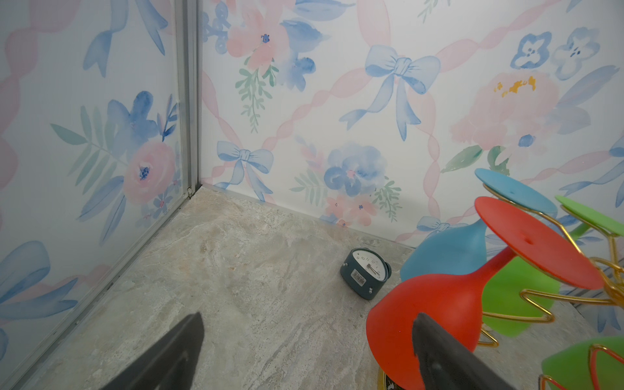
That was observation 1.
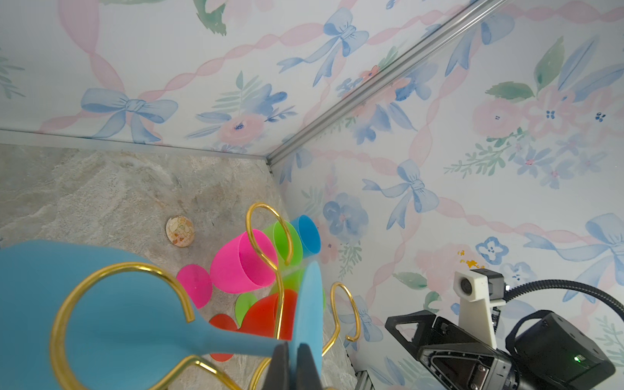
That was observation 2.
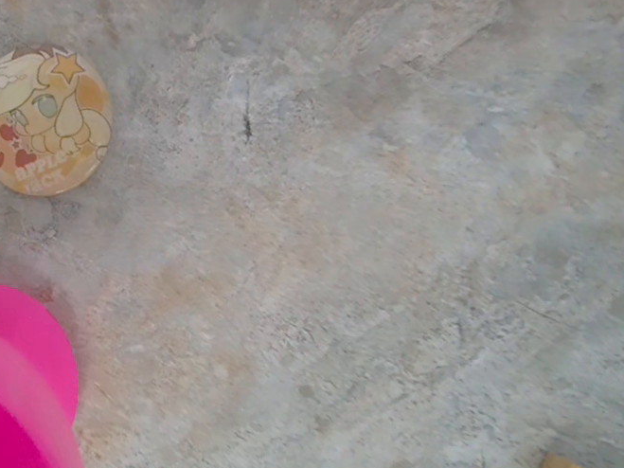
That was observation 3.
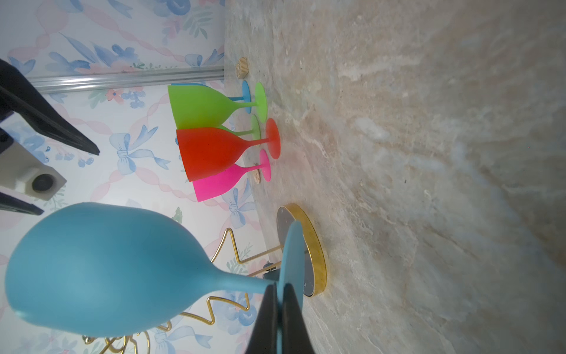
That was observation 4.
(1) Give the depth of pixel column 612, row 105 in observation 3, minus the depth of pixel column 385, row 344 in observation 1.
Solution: 0.100 meters
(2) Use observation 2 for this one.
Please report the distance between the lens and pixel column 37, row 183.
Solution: 0.314 meters
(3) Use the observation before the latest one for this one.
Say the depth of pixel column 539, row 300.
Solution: 0.302 meters
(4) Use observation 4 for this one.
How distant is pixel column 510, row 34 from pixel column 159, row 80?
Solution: 0.898 meters
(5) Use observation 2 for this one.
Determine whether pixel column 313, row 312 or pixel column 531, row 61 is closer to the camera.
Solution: pixel column 313, row 312
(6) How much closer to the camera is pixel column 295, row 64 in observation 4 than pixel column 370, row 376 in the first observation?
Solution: 0.087 meters
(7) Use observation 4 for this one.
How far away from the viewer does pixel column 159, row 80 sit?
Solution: 0.738 meters
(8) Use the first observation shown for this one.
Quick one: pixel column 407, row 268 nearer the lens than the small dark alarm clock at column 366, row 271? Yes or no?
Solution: yes
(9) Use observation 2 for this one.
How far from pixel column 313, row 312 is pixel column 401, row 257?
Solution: 0.704 meters
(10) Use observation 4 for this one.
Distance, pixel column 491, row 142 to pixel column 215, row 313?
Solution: 0.747 meters
